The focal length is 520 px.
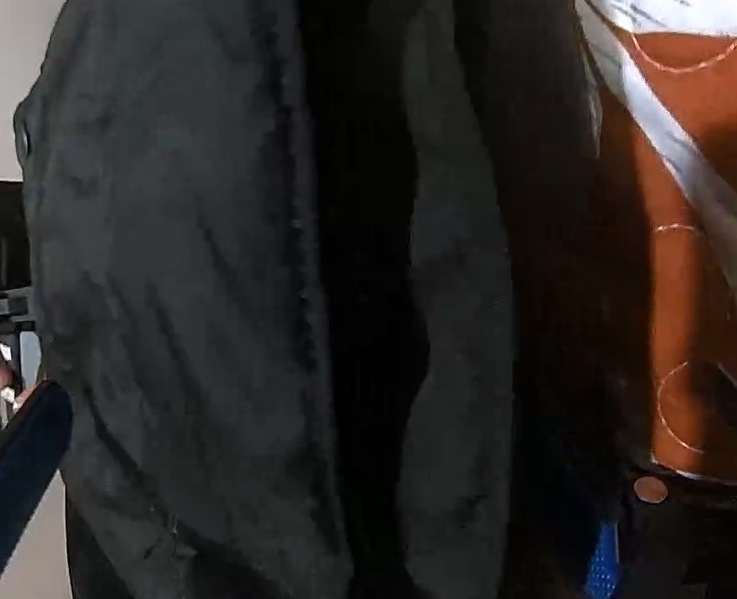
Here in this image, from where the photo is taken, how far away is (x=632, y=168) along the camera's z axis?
8.0cm

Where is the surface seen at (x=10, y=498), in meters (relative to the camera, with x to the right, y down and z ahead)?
(-0.060, 0.038, 0.070)

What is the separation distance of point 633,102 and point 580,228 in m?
0.03

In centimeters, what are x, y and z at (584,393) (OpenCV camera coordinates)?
(4.3, 1.9, 9.5)

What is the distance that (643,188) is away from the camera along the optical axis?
8.0cm

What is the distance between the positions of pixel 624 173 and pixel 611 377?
1.46 inches

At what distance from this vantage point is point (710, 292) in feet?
0.24

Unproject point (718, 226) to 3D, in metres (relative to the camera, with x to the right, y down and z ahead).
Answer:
(0.057, -0.009, 0.069)

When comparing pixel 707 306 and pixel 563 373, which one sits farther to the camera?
pixel 563 373

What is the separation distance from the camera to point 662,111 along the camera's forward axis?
73 millimetres

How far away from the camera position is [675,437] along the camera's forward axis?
8.0 centimetres

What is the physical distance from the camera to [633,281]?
0.08 meters

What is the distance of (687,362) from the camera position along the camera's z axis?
0.08 m

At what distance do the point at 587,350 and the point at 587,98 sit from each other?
0.05m

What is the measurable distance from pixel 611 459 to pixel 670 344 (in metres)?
0.03

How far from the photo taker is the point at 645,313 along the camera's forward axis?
8.3 centimetres

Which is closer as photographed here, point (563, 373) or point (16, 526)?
point (16, 526)

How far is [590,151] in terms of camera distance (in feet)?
0.28
